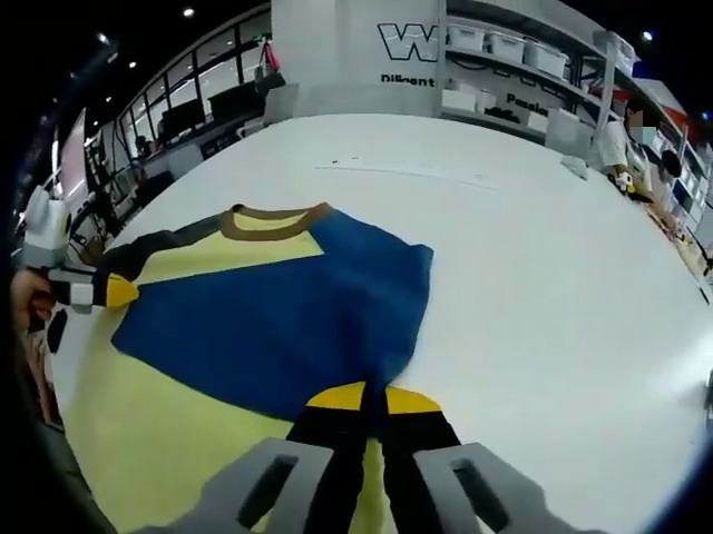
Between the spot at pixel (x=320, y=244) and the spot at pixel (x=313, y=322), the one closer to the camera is the spot at pixel (x=313, y=322).
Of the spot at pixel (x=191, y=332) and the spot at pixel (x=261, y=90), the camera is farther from the spot at pixel (x=261, y=90).
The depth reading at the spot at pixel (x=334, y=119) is 68.4 cm.
